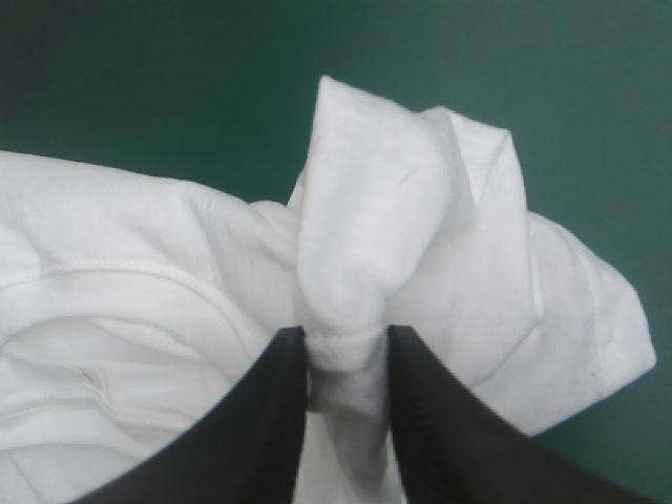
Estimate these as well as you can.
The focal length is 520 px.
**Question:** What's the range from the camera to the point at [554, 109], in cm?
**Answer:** 17.5 centimetres

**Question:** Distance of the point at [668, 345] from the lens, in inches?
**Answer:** 6.4 inches

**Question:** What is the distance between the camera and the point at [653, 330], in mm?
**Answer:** 165 millimetres

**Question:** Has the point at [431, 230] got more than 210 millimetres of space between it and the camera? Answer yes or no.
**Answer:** no

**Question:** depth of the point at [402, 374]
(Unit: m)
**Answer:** 0.098 metres

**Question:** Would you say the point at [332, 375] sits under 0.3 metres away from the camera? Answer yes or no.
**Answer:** yes

